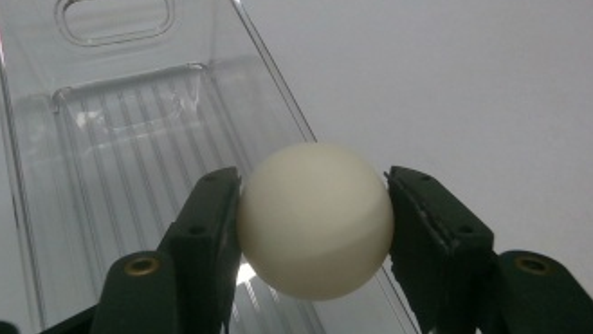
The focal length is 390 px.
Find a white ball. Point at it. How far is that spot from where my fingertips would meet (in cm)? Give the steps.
Where the fingertips would meet: pixel (309, 201), depth ≈ 11.4 cm
White ball: pixel (314, 219), depth ≈ 8.7 cm
Forward = object depth - fingertip depth = 8.7 - 11.4 = -2.7 cm
Right of the fingertips ≈ -0.1 cm
Down from the fingertips ≈ 0.2 cm
Distance = √(forward² + right² + down²) = √((-2.7)² + (-0.1)² + 0.2²) = 2.7 cm
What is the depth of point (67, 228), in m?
0.190
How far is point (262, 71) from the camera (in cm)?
25.6
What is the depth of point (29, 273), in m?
0.178
